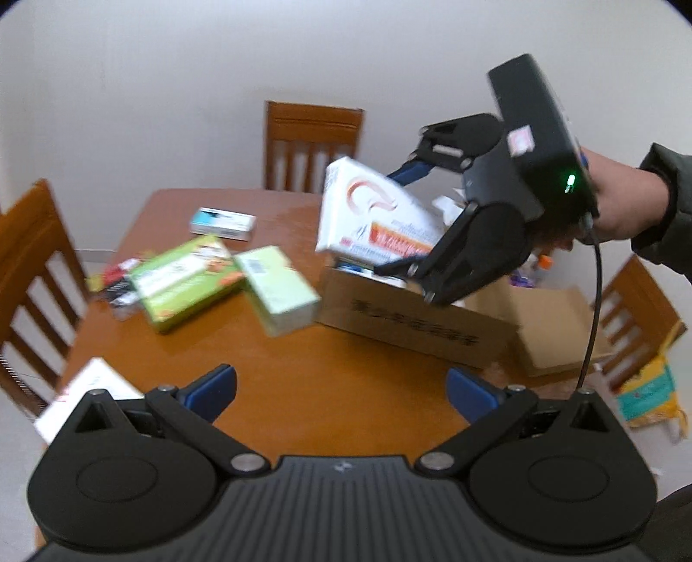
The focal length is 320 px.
Guess how far the blue box near x=223, y=223 is from the lens. Measure in cm. Digits only. 56.5
Guess how far the table near x=303, y=381 is from the lens. Measure in cm. Digits only. 39.6
Guess how far pixel x=118, y=432 is from the lens. Measure in cm. Digits only. 5.7
Guess how far the carton near x=415, y=320 is from the lens. Measure in cm. Digits only. 41.7
Guess how far the green boxes near x=190, y=277 is from the lens. Measure in cm. Digits only. 40.9
